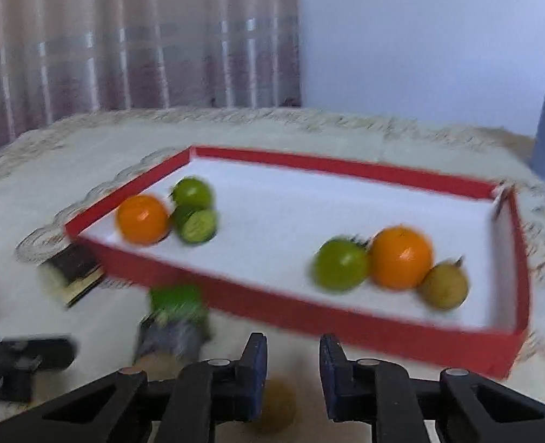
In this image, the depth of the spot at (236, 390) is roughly 3.5 inches.
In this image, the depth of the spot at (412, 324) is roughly 6.9 inches.
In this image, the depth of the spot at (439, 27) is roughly 37.1 inches.
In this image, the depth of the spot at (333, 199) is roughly 13.8 inches.
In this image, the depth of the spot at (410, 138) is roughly 20.7 inches.
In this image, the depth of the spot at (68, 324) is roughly 8.9 inches.
